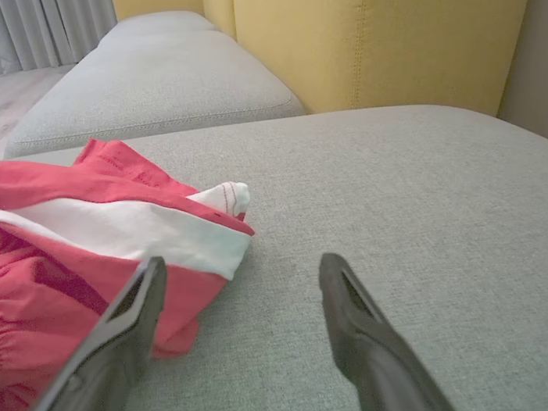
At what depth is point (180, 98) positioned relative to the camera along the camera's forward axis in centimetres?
71.1

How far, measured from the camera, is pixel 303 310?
21.6cm

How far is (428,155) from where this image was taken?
380mm

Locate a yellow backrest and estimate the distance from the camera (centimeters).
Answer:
(377, 10), 61.5 centimeters

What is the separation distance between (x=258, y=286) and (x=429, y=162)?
0.221 metres

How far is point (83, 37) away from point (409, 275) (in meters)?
3.875

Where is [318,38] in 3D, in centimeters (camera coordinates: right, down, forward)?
(7.8, -30.1, 73.0)

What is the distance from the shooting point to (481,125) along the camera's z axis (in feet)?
1.543

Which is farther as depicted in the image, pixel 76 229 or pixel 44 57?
pixel 44 57

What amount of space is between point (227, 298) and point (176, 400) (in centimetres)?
6.5

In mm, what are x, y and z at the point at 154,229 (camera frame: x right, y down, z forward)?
(-54, 11, 169)

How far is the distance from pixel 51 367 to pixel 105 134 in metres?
0.596

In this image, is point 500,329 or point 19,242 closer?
point 19,242

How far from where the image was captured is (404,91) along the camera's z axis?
67.6cm

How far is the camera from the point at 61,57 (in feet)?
11.009

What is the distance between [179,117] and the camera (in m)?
0.673

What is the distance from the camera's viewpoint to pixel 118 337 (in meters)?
0.076

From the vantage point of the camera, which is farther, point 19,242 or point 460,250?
point 460,250
